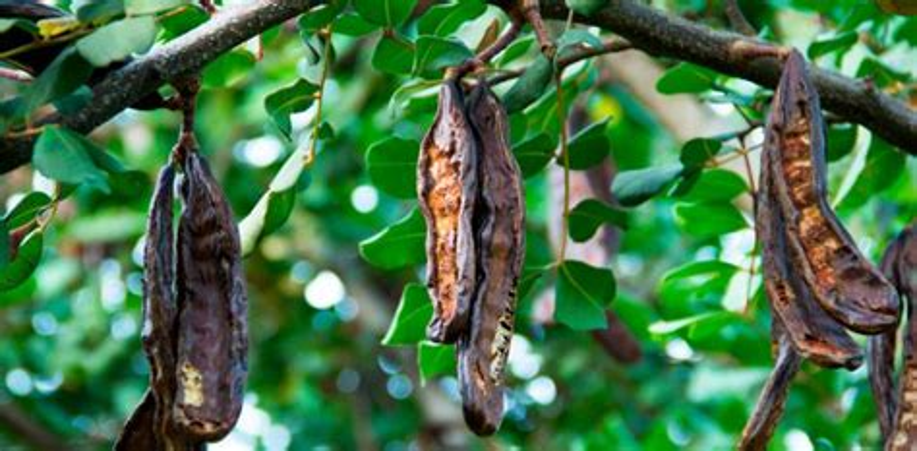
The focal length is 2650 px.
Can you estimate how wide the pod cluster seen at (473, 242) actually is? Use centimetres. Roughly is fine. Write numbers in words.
four centimetres

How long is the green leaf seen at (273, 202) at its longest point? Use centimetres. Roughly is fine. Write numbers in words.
six centimetres

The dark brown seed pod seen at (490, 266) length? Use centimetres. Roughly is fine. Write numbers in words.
thirteen centimetres

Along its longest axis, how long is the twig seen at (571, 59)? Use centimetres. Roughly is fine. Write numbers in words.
seven centimetres

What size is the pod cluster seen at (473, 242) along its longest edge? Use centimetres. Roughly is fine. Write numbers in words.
fourteen centimetres

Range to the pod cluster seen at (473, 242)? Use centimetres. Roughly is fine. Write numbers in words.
one hundred six centimetres

